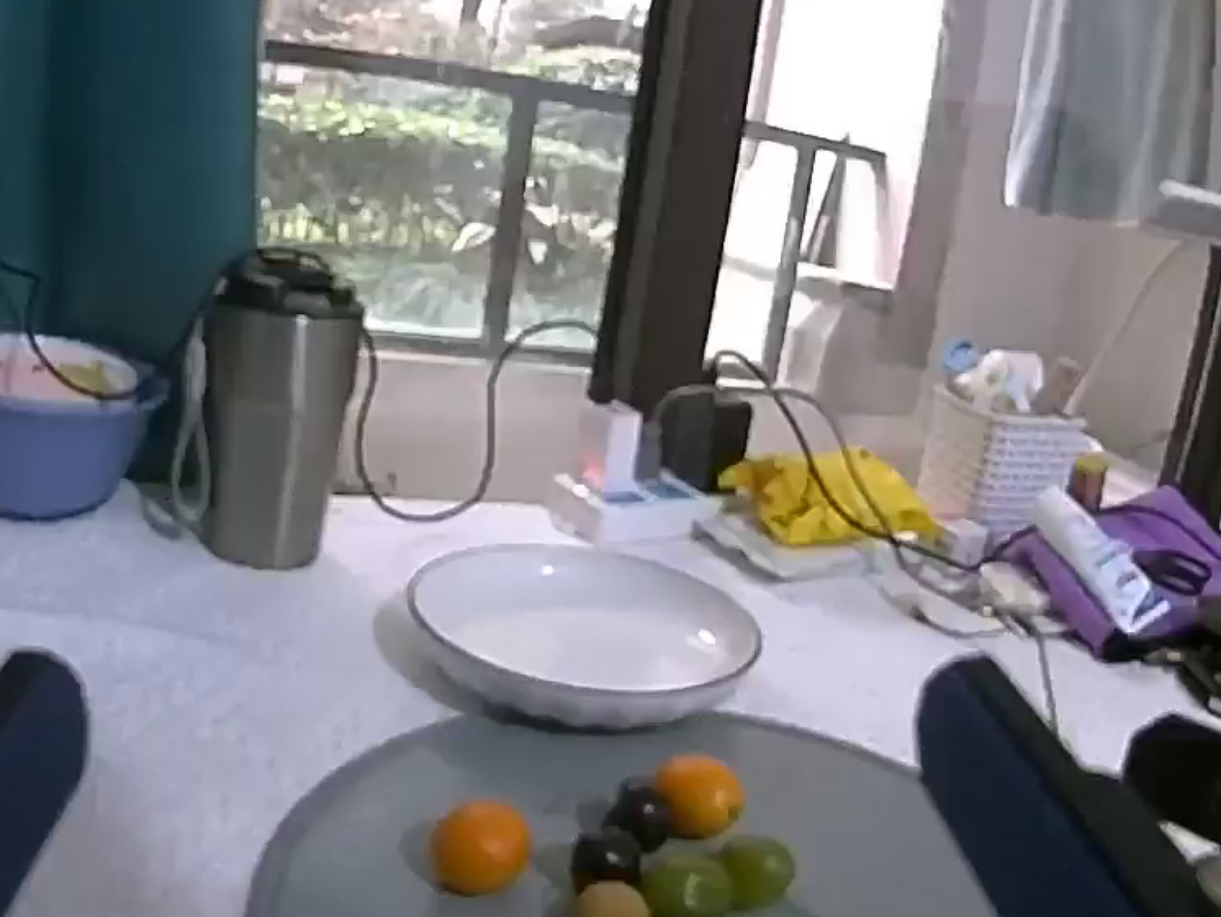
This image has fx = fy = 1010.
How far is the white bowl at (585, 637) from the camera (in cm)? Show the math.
Real size ≈ 17.1 cm
Edge pixels: (408, 602), (745, 669)
Apparent size = √((745 − 408)² + (669 − 602)²) = 344 px
Depth = focal length × real size ÷ apparent size = 1010 × 17.1 ÷ 344 = 50.2 cm
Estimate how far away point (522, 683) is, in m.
0.411
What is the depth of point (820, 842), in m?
0.361
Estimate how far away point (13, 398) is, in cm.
49.4
